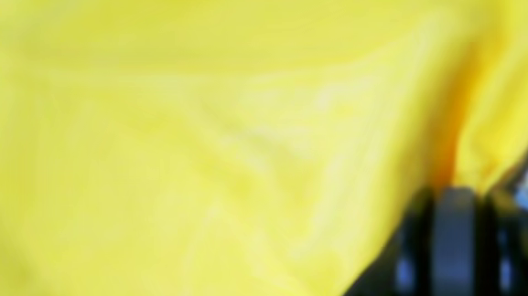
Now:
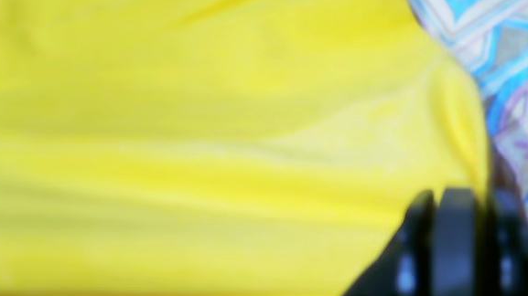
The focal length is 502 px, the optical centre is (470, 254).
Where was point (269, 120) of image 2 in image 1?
out of view
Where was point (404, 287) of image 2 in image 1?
on the gripper
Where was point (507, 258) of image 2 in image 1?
on the gripper
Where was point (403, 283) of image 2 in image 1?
on the gripper
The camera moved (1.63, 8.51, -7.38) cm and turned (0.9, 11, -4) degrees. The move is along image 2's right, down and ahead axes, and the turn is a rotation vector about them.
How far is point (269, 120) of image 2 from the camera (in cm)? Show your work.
In image 1: out of view, so can't triangulate
Depth ≈ 16.4 cm
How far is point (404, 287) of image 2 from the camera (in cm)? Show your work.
In image 1: it moves with the camera, so can't triangulate
Depth ≈ 8.8 cm
